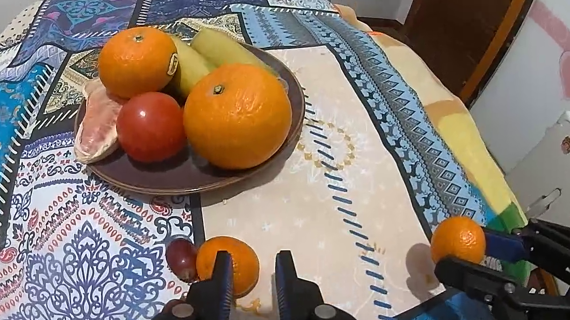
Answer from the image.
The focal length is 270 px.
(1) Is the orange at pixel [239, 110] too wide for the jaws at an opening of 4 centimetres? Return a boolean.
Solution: True
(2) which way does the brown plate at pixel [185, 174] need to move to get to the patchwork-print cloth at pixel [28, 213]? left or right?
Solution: Left.
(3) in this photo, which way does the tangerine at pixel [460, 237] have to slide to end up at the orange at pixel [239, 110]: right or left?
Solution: Left.
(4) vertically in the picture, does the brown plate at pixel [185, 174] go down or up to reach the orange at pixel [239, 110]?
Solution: Up.
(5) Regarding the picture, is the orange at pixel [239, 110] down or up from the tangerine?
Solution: Up.
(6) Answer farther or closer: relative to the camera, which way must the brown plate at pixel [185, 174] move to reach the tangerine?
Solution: Closer.
